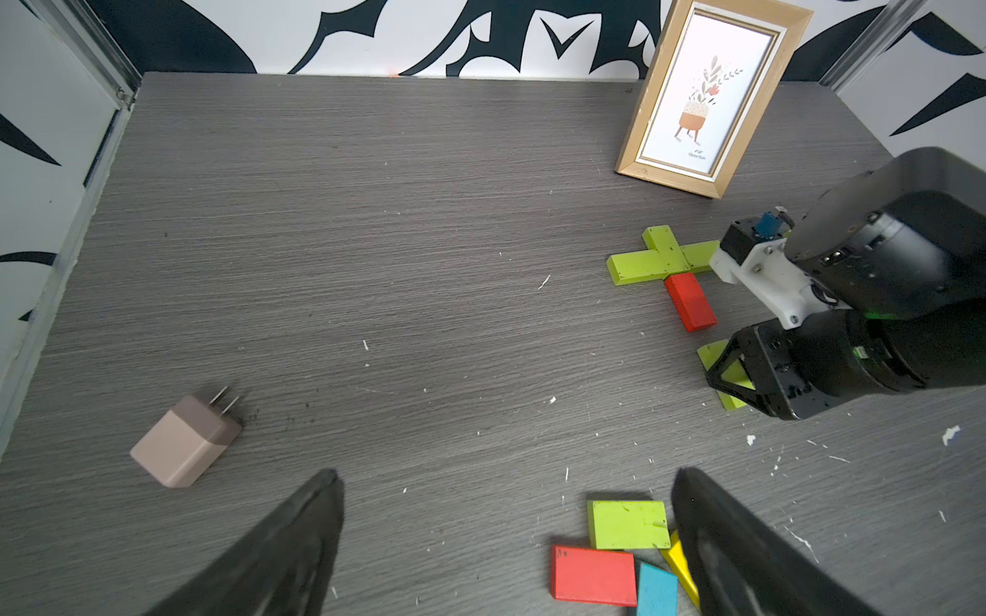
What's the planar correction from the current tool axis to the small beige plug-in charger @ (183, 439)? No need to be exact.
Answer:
Left 0.22 m and down 0.11 m
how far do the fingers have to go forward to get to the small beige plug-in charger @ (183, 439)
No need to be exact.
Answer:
0.11 m
